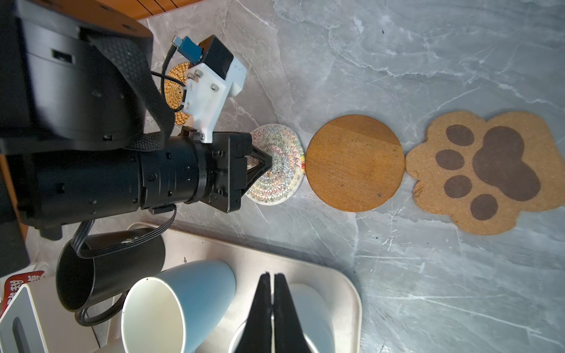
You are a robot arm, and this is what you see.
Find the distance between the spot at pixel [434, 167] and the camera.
0.209 meters

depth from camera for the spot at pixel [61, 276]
0.261 meters

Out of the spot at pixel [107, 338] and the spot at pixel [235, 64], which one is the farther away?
the spot at pixel [107, 338]

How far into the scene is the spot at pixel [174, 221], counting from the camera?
0.330 meters

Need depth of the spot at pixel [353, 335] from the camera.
0.216 meters

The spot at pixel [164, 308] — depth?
0.233 meters

